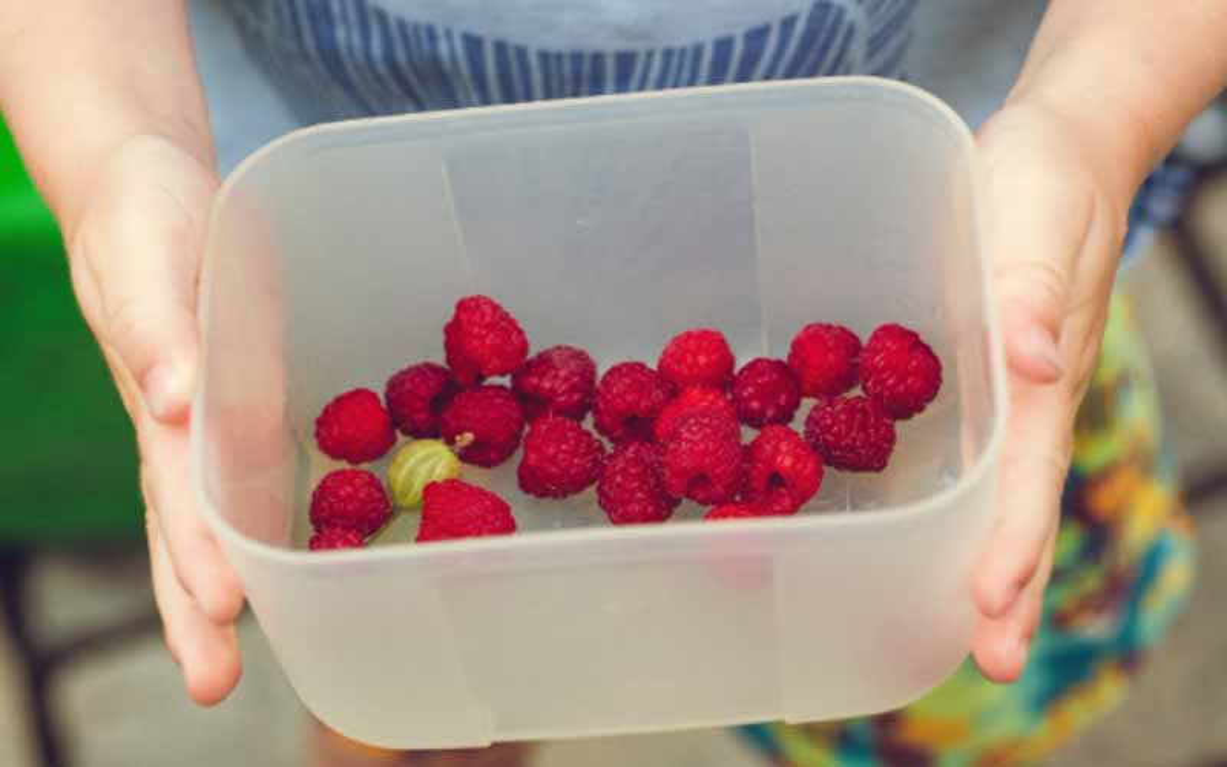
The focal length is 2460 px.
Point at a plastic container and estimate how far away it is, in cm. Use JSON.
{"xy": [617, 293], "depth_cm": 56.3}
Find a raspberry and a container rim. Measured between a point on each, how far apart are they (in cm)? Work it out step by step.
Raspberry: pixel (462, 513), depth ~ 51.4 cm
Container rim: pixel (637, 529), depth ~ 44.5 cm
Difference across the image ~ 3.6 cm
Depth difference = 51.4 - 44.5 = 6.9 cm
Total distance = sqrt(difference across the image**2 + depth difference**2) = sqrt(3.6**2 + 6.9**2) = 7.8 cm
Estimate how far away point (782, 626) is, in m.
0.477
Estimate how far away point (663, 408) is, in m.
0.558
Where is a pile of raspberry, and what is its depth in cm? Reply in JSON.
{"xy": [623, 425], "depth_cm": 56.3}
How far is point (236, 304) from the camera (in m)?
0.511
